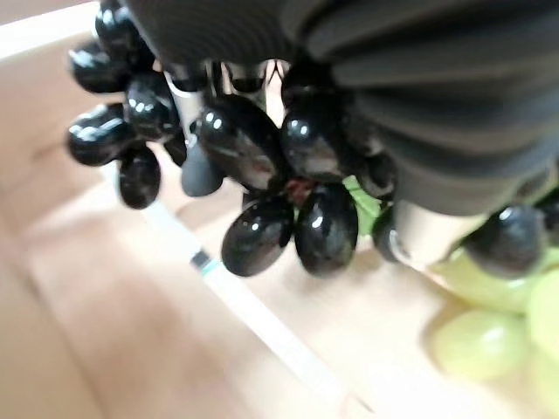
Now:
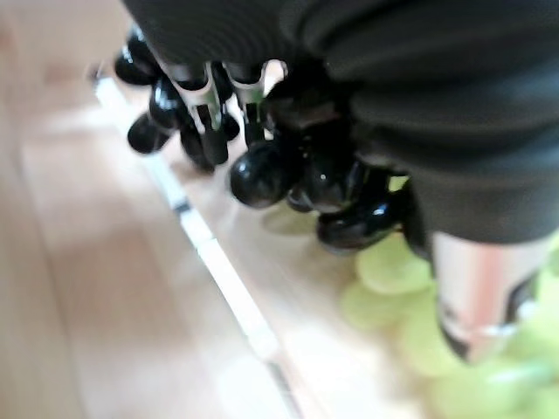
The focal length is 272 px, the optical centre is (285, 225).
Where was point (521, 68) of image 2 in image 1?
on the gripper
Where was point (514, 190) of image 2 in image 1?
on the gripper
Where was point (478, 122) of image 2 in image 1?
on the gripper
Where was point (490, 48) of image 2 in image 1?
on the gripper
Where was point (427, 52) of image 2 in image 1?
on the gripper
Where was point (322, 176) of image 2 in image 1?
moved
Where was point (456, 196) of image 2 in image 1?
on the gripper
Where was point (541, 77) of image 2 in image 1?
on the gripper
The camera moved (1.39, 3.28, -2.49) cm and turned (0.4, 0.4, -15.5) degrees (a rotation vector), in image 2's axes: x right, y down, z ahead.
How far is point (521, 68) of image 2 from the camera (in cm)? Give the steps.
In image 1: it moves with the camera, so can't triangulate
Estimated depth: about 4.0 cm
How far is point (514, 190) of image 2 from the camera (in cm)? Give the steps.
In image 1: it moves with the camera, so can't triangulate
Estimated depth: about 5.2 cm
